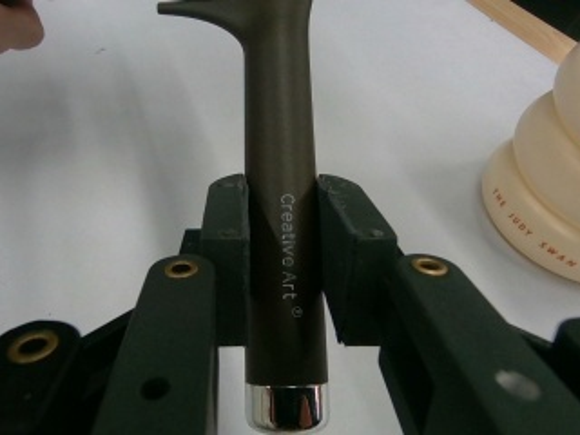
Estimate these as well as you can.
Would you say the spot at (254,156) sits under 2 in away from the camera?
Nope.
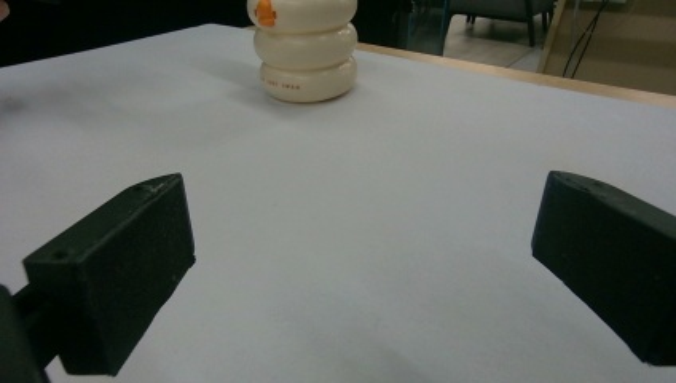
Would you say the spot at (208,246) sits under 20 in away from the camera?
Yep.
